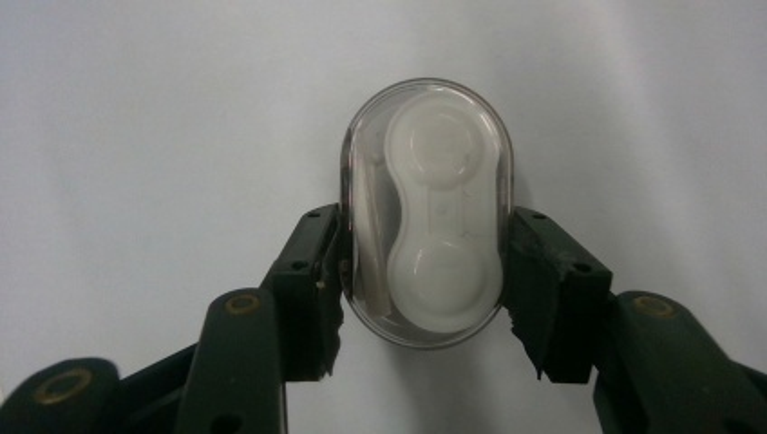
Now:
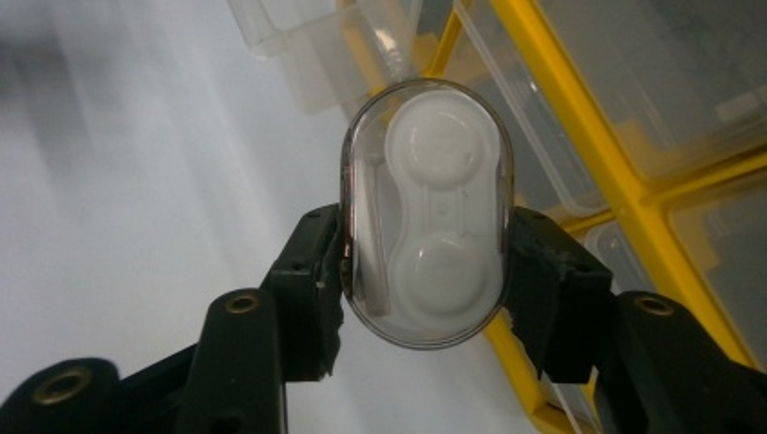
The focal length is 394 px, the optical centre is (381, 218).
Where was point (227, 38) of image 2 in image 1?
out of view
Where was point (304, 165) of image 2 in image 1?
out of view
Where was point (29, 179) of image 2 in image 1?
out of view
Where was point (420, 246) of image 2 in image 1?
moved
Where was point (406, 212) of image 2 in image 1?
moved
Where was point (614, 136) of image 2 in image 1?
out of view
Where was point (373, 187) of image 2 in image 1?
moved
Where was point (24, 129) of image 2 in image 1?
out of view
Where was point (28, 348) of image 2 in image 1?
out of view
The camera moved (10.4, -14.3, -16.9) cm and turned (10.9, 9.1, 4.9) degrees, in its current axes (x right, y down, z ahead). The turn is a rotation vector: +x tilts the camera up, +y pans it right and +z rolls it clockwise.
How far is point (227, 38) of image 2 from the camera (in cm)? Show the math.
In image 1: out of view, so can't triangulate
Depth ≈ 37.8 cm
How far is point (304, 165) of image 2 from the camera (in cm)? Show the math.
In image 1: out of view, so can't triangulate
Depth ≈ 35.6 cm
